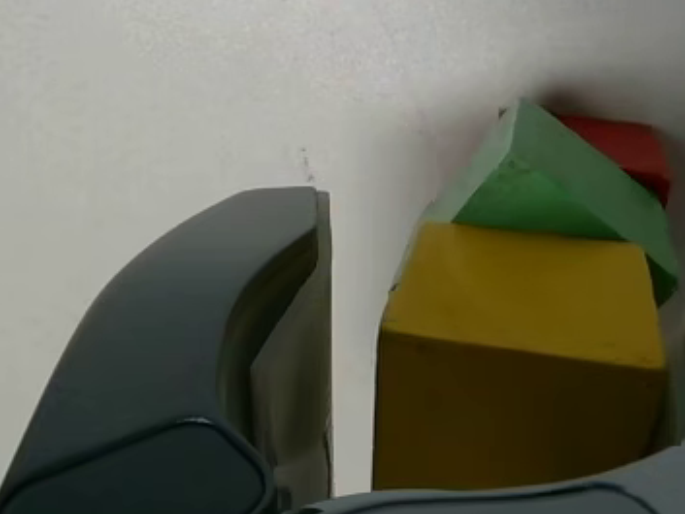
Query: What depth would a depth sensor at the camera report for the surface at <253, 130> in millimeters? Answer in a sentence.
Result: I'd say 229 mm.
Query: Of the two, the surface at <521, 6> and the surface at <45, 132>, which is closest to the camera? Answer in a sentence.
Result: The nearer one is the surface at <521, 6>.
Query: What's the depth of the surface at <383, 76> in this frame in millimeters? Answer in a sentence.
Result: I'd estimate 213 mm.
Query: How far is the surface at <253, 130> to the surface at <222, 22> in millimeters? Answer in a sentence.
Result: They're about 32 mm apart.
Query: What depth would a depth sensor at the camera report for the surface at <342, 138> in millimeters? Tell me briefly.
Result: Maybe 224 mm.
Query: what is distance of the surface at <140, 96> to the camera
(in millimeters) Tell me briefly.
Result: Estimated at 231 mm.
